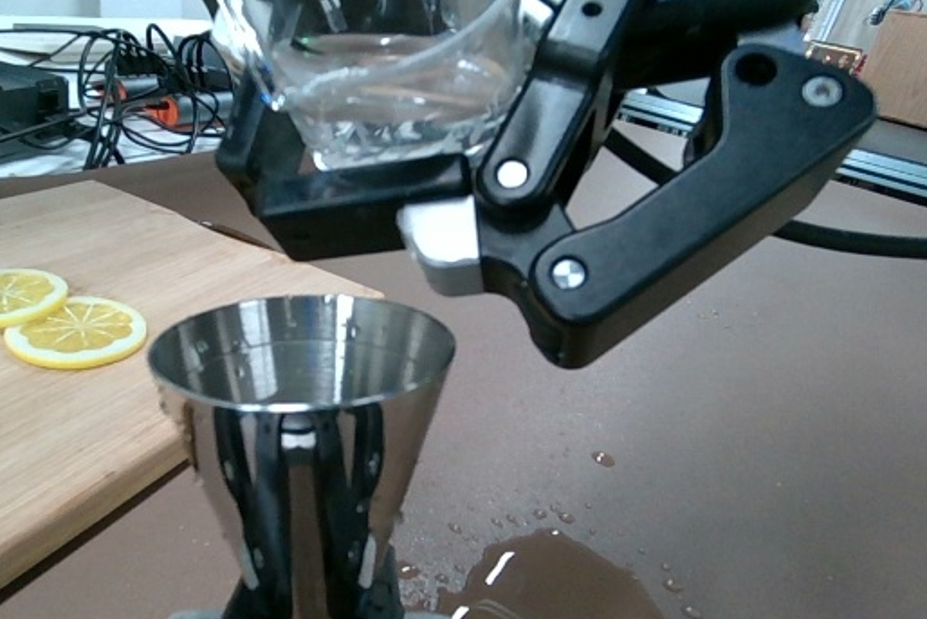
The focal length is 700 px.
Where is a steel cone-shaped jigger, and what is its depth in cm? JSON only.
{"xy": [347, 424], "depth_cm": 8.8}
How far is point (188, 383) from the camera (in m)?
0.11
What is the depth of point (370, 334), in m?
0.12
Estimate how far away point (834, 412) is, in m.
0.42
